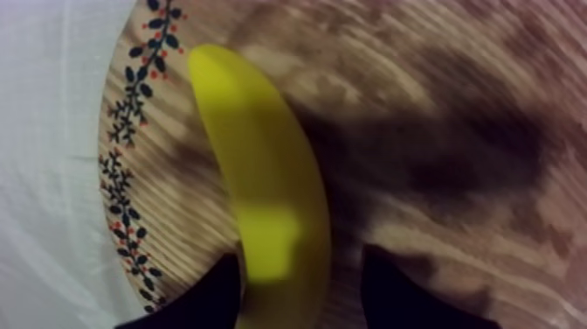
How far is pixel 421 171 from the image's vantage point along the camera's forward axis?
13.5 centimetres

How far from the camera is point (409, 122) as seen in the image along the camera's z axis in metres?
0.131

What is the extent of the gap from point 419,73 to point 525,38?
5.2cm

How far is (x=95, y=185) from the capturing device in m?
0.185

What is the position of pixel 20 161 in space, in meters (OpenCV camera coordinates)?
(-0.214, -0.005, 0.201)

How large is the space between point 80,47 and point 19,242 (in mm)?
201

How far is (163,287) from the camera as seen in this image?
180mm

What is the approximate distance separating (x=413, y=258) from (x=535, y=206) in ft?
0.210

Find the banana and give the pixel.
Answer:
(262, 175)

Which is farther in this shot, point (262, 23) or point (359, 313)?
point (359, 313)

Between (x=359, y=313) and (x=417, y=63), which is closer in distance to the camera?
(x=417, y=63)

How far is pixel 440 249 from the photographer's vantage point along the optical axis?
141 mm

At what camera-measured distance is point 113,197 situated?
6.70 inches

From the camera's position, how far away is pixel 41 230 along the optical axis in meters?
0.214

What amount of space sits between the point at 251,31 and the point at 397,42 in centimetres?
6.1

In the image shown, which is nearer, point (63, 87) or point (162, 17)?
point (162, 17)

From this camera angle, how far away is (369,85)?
0.131 m

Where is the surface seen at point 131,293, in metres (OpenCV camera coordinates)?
(-0.111, 0.086, 0.201)
